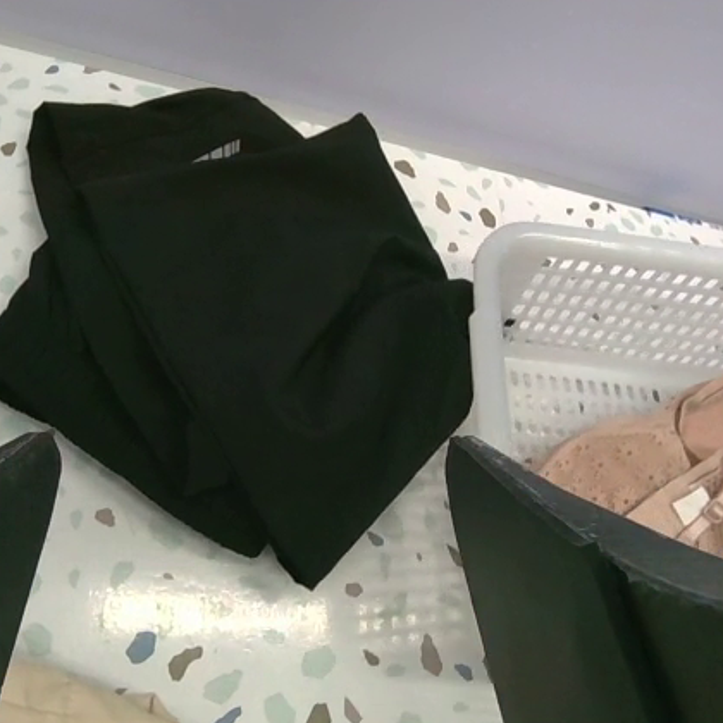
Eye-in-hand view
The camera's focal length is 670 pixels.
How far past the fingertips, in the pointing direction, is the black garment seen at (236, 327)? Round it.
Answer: Measured along the approach axis, the fingertips are short of the black garment seen at (236, 327) by 16cm.
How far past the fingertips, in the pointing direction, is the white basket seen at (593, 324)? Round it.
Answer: Measured along the approach axis, the fingertips are short of the white basket seen at (593, 324) by 23cm.
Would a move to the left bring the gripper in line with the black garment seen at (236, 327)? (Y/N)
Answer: Y
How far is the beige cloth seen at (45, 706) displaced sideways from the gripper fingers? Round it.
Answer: The left-right offset of the beige cloth seen at (45, 706) with respect to the end effector is 10cm to the left.
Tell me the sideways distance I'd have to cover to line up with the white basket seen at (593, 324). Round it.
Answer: Lining my fingers up with the white basket seen at (593, 324) takes a sideways move of 22cm to the right.
